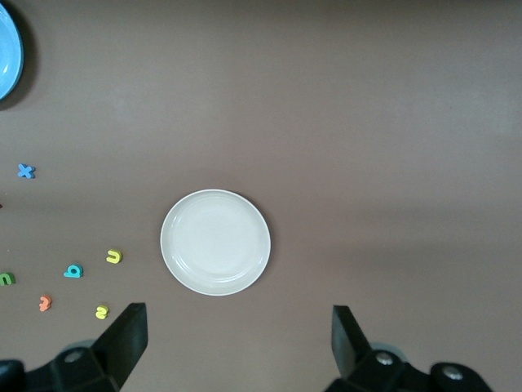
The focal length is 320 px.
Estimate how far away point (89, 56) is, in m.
0.544
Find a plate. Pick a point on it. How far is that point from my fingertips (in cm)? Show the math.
Where the fingertips would meet: at (242, 312), depth ≈ 16.4 cm
Plate: at (214, 240), depth ≈ 58.5 cm
Ahead = object depth − fingertip depth = 58.5 − 16.4 = 42.1 cm
Right of the fingertips ≈ -7.8 cm
Down from the fingertips ≈ 2.0 cm
Distance = √(ahead² + right² + down²) = √(42.1² + (-7.8)² + 2.0²) = 42.9 cm
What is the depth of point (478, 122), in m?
0.536
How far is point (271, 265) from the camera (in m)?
0.595
